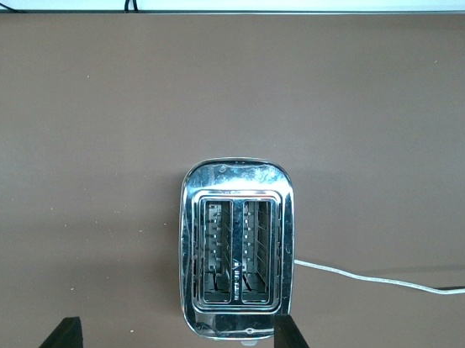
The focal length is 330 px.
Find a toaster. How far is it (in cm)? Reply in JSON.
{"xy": [237, 248], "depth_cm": 44.0}
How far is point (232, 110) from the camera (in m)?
0.606
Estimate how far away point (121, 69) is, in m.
0.606
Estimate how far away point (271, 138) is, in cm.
60.8
